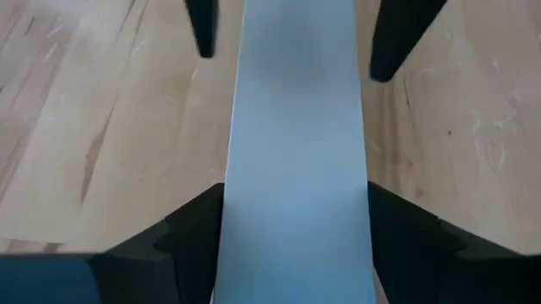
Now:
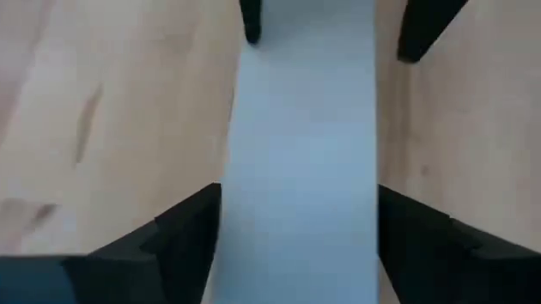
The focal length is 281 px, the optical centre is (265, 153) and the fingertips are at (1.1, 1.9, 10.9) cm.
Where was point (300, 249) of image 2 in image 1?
[295, 248]
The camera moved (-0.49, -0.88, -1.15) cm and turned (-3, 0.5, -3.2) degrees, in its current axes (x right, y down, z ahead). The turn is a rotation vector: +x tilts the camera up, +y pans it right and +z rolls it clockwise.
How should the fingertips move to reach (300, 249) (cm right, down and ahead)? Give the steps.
Same point in image 1: (295, 248)
Lens distortion: small
Corrected for the turn = (295, 248) rotated by (3, -0.5, 3.2) degrees = (287, 233)
Parallax in y = 233 − 249 = -16 px
Pixels from centre = 233 − 153 = 80 px
Depth = (focal length × move down − pixels from centre × move ahead) ÷ parallax = (281 × (-0.88) − 80 × (-1.15)) ÷ (-16) = (-247.28 − (-92)) ÷ (-16) = -155.28 ÷ (-16) = 9.7 cm
Right of the camera = (x − centre x) × depth ÷ focal length = (300 − 265) × 9.7 ÷ 281 = 1.2 cm
Down from the camera = (y − centre y) × depth ÷ focal length = (249 − 153) × 9.7 ÷ 281 = 3.3 cm
From the fingertips = (right, down, depth) − fingertips = (1.2, 3.3, 9.7) − (1.1, 1.9, 10.9) = (0.1, 1.4, -1.2) cm
Between the fingers? yes
